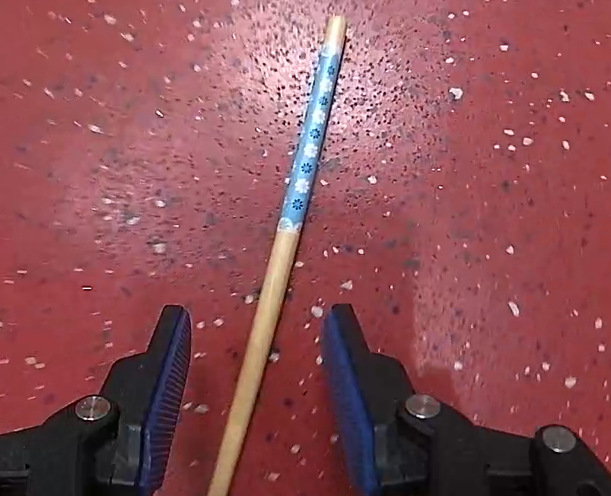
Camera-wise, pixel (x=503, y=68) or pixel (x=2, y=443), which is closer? pixel (x=2, y=443)
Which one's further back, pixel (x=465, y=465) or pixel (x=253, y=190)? pixel (x=253, y=190)
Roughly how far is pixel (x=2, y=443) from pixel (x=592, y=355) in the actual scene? around 188mm
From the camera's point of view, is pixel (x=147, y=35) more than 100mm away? yes
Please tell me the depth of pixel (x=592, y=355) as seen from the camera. around 154mm
